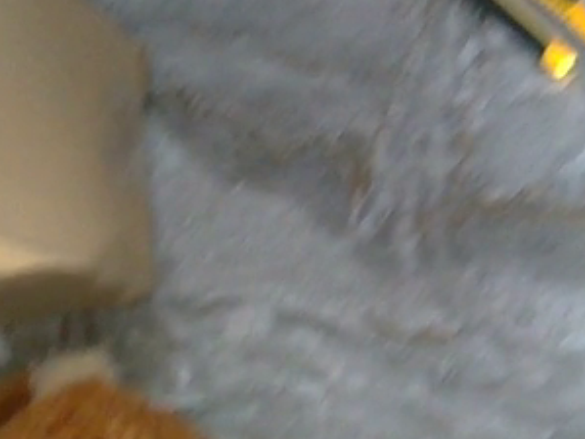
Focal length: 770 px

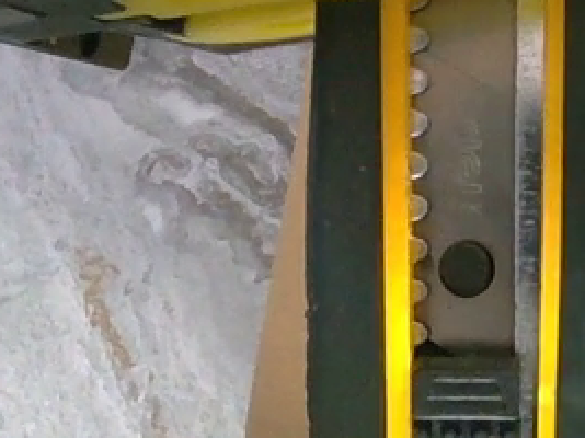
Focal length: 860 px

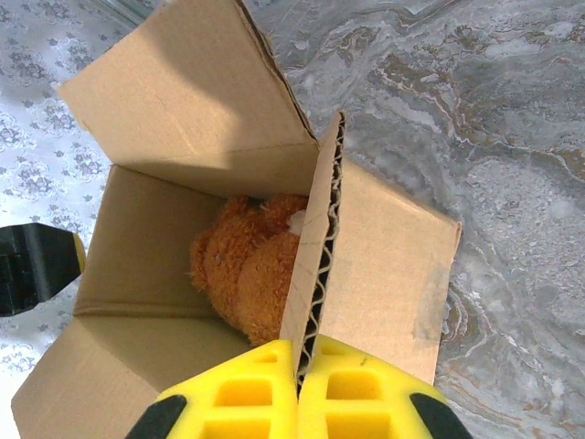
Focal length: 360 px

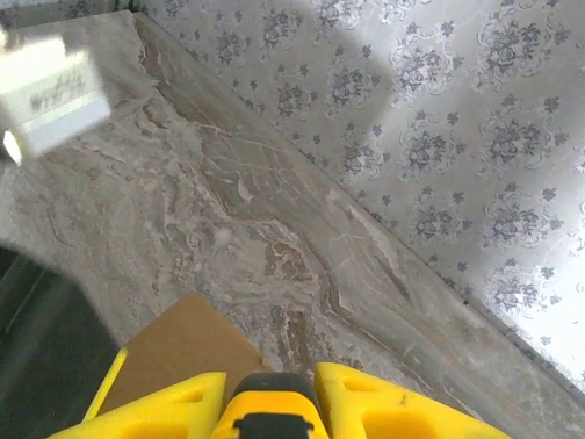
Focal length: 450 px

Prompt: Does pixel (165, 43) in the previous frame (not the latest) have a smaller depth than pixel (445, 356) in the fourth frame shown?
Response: Yes

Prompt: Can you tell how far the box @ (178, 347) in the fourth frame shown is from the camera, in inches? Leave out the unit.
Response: 7.5

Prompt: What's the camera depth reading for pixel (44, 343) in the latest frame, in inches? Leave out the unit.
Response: 4.5

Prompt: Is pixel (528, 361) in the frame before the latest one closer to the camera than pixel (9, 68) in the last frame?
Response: No

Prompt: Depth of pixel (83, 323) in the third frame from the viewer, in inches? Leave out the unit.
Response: 10.7

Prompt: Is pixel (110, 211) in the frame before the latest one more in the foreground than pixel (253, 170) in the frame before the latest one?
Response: No

